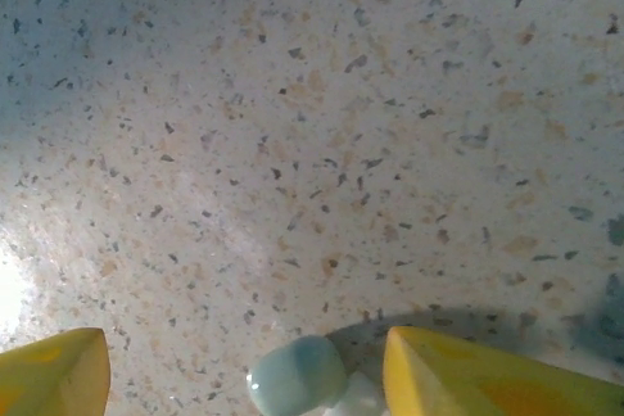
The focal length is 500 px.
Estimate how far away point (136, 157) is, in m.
0.132
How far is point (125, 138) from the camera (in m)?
0.134
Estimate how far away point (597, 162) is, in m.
0.085
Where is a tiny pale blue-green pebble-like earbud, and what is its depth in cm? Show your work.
Position in the image: (297, 379)
Endpoints: (285, 345), (307, 411)
Size in pixels = √((307 − 285)² + (411 − 345)²) = 70 px
Real size ≈ 1.4 cm
Depth = focal length × real size ÷ size in pixels = 500 × 1.4 ÷ 70 = 10.0 cm
